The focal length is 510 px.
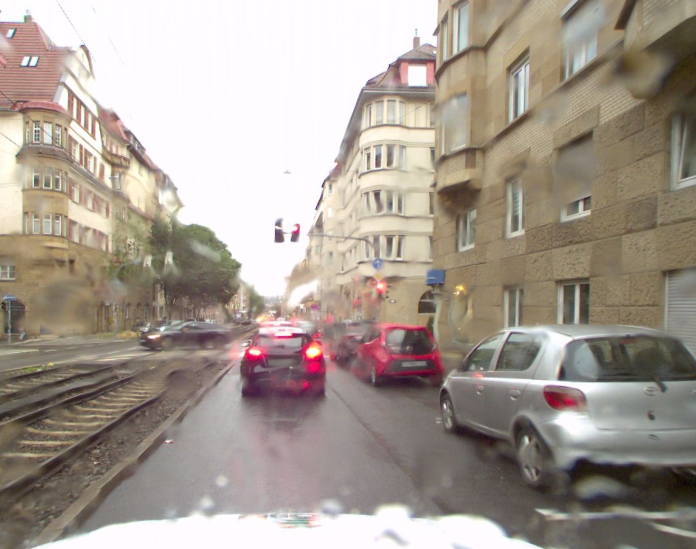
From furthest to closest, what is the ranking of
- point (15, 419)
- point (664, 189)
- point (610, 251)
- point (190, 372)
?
point (190, 372) > point (610, 251) > point (664, 189) > point (15, 419)

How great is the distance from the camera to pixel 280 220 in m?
24.7

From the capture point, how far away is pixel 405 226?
38.4 meters

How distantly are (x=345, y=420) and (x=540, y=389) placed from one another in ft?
12.2

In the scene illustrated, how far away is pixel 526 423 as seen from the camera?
16.8ft

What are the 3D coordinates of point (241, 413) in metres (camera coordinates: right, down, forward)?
(-1.80, 2.27, 8.12)

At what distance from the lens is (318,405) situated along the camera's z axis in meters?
9.81

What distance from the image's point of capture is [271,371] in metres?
10.1

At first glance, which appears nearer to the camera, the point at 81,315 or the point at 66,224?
the point at 66,224

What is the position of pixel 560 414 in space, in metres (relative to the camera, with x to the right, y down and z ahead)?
(1.78, 1.21, 4.64)

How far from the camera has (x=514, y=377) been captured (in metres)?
5.28

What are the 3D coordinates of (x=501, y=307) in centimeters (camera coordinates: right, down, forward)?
(447, 103, 1631)

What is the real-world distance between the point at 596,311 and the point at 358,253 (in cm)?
3209

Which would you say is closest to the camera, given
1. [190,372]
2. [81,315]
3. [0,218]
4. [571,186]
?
[571,186]

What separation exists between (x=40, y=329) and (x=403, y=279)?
27056 mm

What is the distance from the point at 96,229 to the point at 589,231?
139 ft

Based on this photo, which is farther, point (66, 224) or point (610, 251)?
point (66, 224)

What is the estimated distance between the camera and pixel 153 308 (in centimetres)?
6704

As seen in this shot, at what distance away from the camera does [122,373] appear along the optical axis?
1429 cm

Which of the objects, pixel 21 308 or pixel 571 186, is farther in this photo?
pixel 21 308

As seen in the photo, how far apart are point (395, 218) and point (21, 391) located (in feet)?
99.9

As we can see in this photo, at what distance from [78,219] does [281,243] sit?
79.7ft

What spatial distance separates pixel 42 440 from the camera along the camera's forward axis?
633cm
